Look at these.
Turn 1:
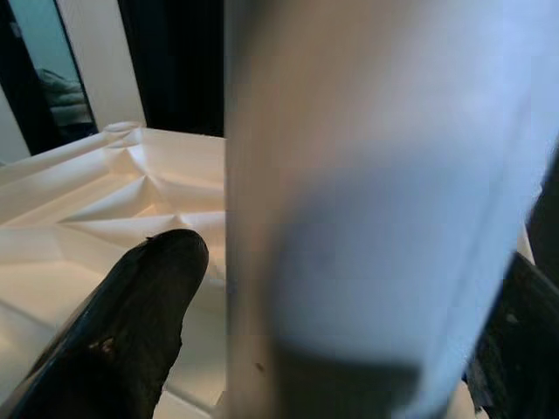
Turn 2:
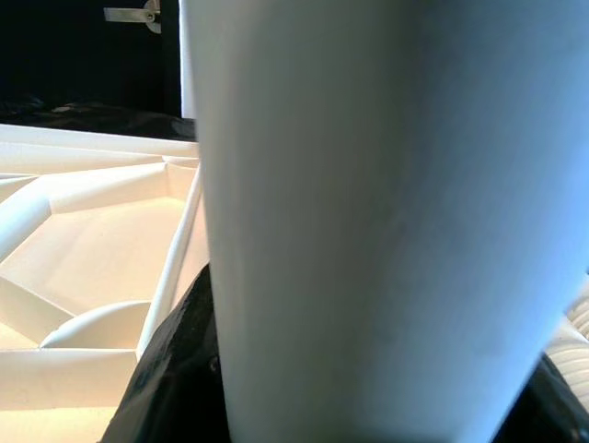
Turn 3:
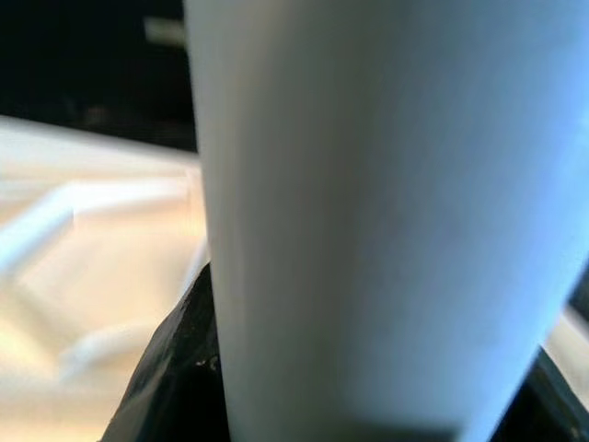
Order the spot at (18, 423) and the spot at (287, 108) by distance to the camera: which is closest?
the spot at (287, 108)
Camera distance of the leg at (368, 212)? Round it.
approx. 2 inches
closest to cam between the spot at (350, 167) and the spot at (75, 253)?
the spot at (350, 167)
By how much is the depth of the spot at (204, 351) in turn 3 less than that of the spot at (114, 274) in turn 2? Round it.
6 inches
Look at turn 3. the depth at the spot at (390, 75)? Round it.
approx. 2 inches
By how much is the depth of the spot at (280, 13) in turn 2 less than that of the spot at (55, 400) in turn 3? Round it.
4 inches
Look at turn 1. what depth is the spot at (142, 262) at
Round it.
approx. 3 inches
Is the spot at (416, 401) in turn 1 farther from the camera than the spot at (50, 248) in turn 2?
no
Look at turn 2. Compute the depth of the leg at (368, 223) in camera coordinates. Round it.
approx. 2 inches
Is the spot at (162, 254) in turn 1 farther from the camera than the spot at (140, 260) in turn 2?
no
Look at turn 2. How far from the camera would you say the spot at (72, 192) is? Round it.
approx. 12 inches
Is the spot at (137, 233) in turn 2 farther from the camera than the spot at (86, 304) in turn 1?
yes
